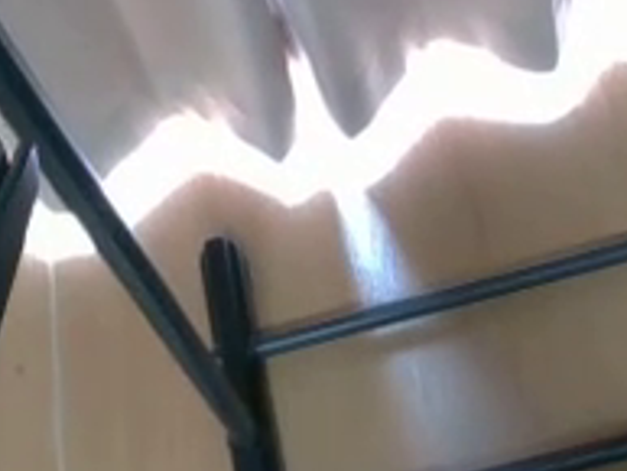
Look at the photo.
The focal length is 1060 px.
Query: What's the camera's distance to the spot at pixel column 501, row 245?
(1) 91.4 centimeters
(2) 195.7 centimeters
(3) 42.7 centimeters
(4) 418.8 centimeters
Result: 1
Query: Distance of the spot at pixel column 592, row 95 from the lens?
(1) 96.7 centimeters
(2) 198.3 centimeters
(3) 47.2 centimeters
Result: 1
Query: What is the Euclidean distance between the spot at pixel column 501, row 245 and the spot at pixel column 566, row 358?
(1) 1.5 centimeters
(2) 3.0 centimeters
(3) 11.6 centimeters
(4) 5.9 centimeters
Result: 3
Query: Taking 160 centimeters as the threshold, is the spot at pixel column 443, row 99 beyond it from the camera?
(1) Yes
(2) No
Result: 2
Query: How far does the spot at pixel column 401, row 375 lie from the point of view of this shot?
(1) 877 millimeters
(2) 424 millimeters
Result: 1
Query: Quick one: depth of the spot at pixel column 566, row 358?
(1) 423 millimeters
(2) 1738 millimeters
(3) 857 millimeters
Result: 3
